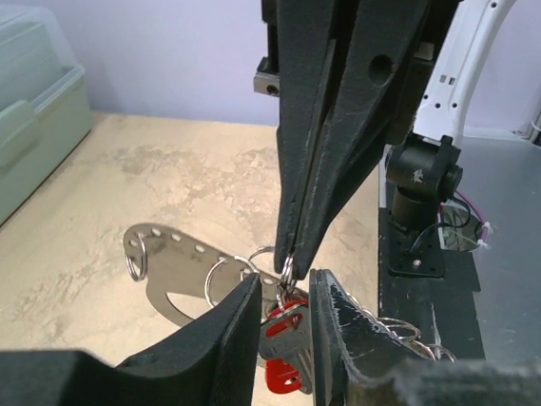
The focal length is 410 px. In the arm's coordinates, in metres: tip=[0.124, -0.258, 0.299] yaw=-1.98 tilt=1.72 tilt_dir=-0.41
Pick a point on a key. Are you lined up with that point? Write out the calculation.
Key: pixel (280, 341)
Going straight down, the gripper lands at: (290, 276)
Offset right in the picture ≈ -0.004 m
Offset up in the picture ≈ -0.011 m
Picture right, in the arm's axes = (cos(yaw), sin(yaw)) = (cos(-1.98), sin(-1.98)) = (-0.398, -0.917)
Picture up, in the arm's axes = (-sin(yaw), cos(yaw)) = (0.917, -0.398)
Move = offset right × picture right + offset up × picture up = -0.004 × (-0.398, -0.917) + (-0.011) × (0.917, -0.398) = (-0.008, 0.008) m
New position = tip + move = (0.124, -0.258) + (-0.008, 0.008) = (0.116, -0.250) m
Length of the move = √((-0.008)² + 0.008²) = 0.011 m
Lined up (within 0.02 m)? 0.011 < 0.02, so yes
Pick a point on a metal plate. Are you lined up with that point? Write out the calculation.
Metal plate: pixel (181, 259)
Going straight down, the gripper lands at: (290, 276)
Offset right in the picture ≈ -0.045 m
Offset up in the picture ≈ 0.016 m
Picture right, in the arm's axes = (cos(yaw), sin(yaw)) = (cos(-1.98), sin(-1.98)) = (-0.398, -0.917)
Picture up, in the arm's axes = (-sin(yaw), cos(yaw)) = (0.917, -0.398)
Move = offset right × picture right + offset up × picture up = -0.045 × (-0.398, -0.917) + 0.016 × (0.917, -0.398) = (0.033, 0.035) m
New position = tip + move = (0.124, -0.258) + (0.033, 0.035) = (0.157, -0.223) m
Length of the move = √(0.033² + 0.035²) = 0.048 m
Lined up (within 0.02 m)? 0.048 ≥ 0.02, so no
